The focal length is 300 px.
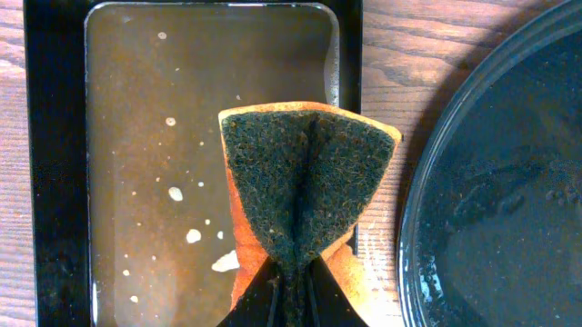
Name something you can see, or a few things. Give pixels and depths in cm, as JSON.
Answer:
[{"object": "sponge", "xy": [305, 190], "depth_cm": 9.2}]

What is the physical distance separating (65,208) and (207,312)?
117mm

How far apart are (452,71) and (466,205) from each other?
9.5cm

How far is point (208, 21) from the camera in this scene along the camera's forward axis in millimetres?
197

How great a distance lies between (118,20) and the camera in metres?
0.20

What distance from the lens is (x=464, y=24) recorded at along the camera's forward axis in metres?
0.20

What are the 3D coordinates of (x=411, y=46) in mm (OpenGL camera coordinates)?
(82, 81, -204)

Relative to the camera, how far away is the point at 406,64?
0.20m

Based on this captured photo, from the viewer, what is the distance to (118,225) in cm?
20.5

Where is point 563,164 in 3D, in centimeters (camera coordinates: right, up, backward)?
(18.8, -0.1, -20.3)

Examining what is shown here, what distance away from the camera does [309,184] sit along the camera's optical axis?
0.09 m

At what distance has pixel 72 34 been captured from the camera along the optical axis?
188 mm

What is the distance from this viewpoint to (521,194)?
0.20 metres

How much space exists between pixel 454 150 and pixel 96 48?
25.3cm

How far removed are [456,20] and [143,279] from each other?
284mm
